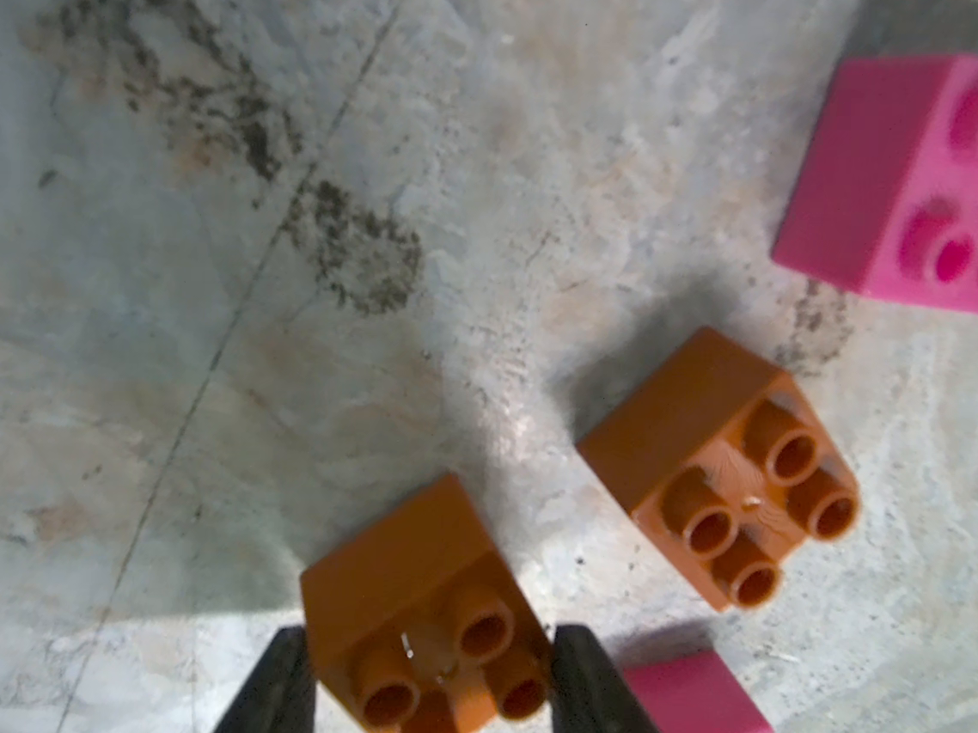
Suppose something hits the pink square brick located at (956, 149) on the side next to the orange lego brick located at (716, 460). Does the pink square brick located at (956, 149) move left or right in the image?
Right.
For a person standing where the camera is and facing the same way, which hand, left or right, is farther from the pink square brick located at (956, 149)?
Left.
